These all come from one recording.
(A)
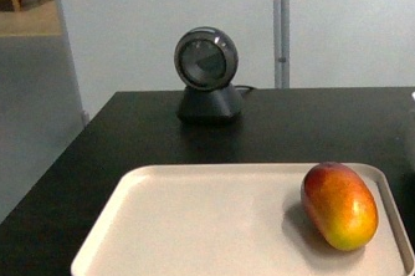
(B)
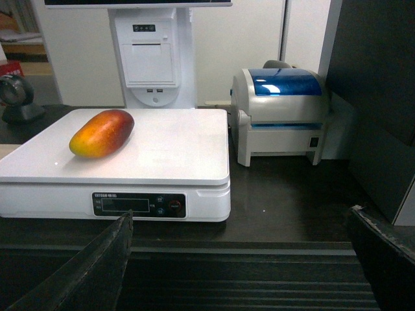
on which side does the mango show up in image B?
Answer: Left.
